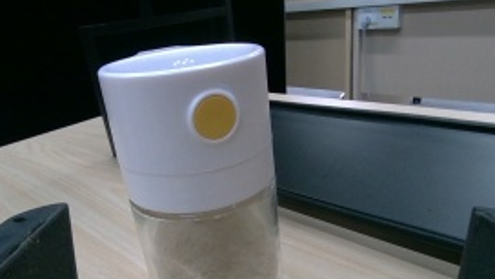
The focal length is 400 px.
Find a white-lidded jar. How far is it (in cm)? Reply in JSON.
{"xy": [186, 93], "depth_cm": 11.9}
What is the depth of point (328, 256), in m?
0.246
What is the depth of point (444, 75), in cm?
141.9
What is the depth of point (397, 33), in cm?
144.5
